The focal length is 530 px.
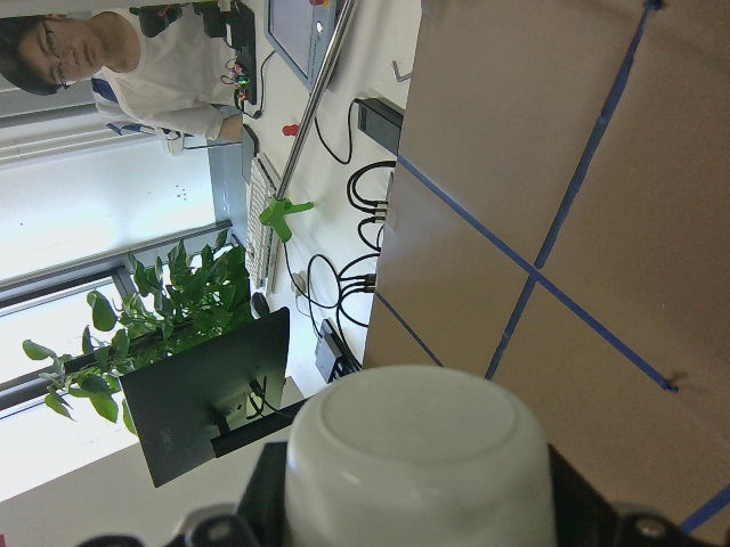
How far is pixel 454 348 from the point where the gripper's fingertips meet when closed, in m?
0.549

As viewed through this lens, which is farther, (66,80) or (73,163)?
(73,163)

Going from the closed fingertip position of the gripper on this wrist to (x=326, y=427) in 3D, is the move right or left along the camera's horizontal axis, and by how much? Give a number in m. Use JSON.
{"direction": "left", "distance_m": 0.021}

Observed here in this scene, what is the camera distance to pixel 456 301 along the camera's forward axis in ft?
2.176

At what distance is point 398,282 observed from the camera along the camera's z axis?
30.16 inches

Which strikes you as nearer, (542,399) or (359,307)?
(542,399)

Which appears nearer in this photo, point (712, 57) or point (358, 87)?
point (712, 57)

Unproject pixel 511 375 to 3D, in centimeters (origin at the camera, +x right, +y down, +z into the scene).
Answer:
(16.8, 11.9, 61.8)

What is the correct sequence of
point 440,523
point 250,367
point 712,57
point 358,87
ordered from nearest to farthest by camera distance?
point 440,523, point 712,57, point 358,87, point 250,367

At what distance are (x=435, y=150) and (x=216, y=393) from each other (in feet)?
2.276

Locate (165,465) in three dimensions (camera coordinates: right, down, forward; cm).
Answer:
(-43.4, 41.4, 114.2)

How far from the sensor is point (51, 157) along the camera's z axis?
315.7 centimetres

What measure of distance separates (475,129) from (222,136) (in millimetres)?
1237

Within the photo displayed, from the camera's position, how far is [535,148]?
486 mm

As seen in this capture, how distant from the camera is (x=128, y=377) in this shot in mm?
864

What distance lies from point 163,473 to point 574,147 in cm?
109.5

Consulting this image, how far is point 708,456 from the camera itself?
436mm

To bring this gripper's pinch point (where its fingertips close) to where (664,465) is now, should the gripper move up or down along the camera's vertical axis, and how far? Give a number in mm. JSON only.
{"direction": "down", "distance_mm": 116}

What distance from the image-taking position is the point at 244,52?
110.5 cm

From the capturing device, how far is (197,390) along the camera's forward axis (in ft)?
3.288

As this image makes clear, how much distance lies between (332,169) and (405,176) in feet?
1.091

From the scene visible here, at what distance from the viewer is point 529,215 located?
51.7 centimetres

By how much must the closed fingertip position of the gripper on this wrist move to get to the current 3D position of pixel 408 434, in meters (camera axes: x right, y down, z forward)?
(-0.002, -0.020, -0.038)

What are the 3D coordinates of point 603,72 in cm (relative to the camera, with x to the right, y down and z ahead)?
(18.2, -15.5, 40.8)

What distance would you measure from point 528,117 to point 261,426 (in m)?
0.884

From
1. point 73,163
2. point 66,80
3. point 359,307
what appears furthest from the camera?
point 73,163

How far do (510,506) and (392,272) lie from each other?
661mm
